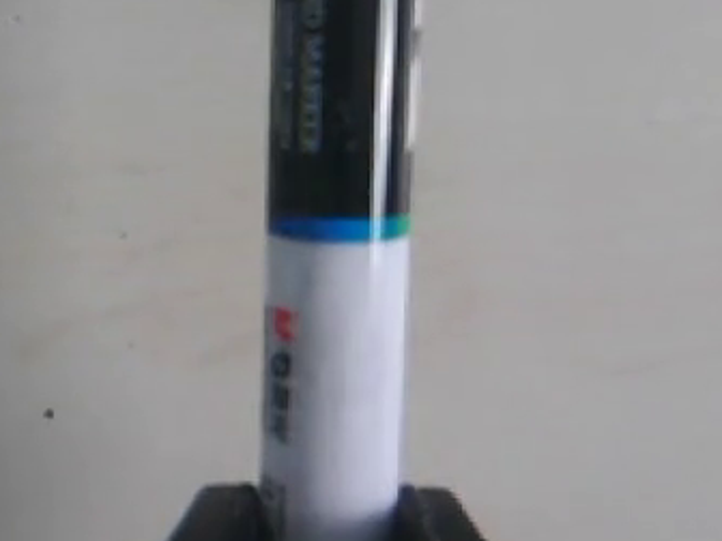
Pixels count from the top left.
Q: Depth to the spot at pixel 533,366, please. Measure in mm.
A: 155 mm.
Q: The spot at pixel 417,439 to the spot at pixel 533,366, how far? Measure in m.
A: 0.02 m.
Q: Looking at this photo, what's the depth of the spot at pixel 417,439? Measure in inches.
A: 6 in.
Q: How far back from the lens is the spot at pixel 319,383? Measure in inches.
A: 4 in.
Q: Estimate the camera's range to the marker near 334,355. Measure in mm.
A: 100 mm.
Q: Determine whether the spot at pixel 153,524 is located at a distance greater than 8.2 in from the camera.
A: No.
